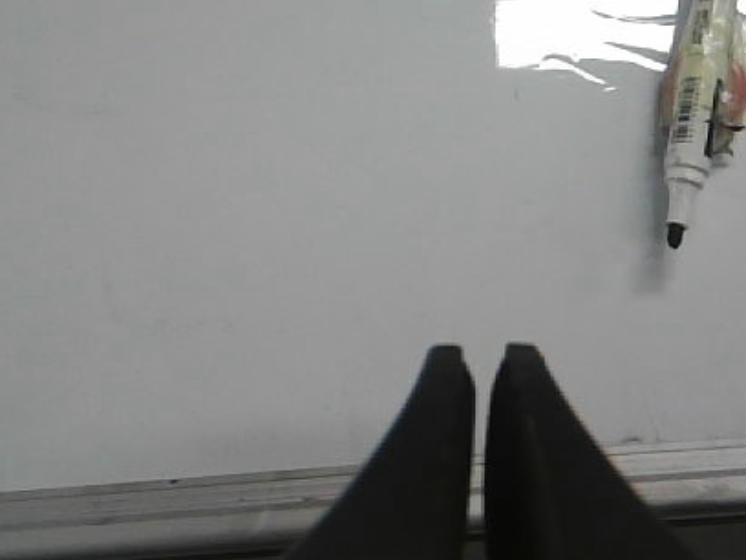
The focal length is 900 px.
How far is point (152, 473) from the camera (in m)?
0.28
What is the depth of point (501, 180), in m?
0.31
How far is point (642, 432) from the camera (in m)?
0.28
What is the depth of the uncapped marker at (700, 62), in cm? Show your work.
Real size ≈ 2.4 cm
Endpoints: (670, 61), (743, 64)
Size in pixels = √((743 − 670)² + (64 − 61)²) = 73 px
Depth = focal length × real size / size in pixels = 900 × 2.4 / 73 = 29.6 cm
